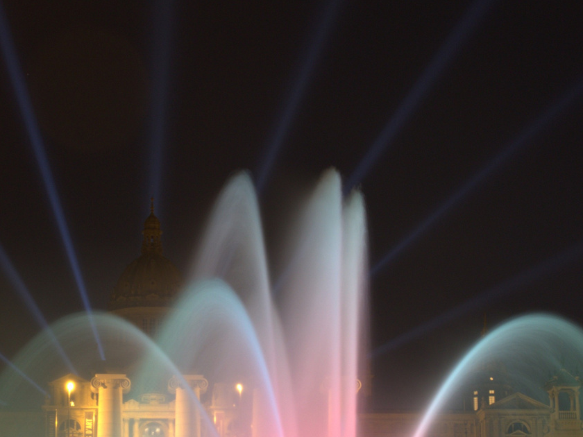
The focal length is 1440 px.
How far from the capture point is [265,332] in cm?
5249

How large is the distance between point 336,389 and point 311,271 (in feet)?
13.9

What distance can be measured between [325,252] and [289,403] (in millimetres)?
6680

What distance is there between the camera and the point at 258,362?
57235 millimetres

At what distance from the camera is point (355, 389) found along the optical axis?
4736 cm

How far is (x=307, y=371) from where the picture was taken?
162 feet

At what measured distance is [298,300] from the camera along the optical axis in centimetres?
4909

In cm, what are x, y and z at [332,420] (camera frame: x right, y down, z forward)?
(130, 649, 4591)

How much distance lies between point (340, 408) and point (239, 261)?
11.4m

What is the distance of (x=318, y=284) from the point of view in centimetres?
4790

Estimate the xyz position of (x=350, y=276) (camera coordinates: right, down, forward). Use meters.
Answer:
(1.97, 1.93, 47.67)

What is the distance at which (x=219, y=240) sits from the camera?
59.1 metres

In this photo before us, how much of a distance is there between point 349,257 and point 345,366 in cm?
376

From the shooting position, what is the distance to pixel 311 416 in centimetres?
5104

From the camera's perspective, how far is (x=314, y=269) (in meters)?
48.2

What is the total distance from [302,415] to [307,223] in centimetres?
771

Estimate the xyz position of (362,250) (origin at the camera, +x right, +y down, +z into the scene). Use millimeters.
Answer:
(2372, 1082, 47931)
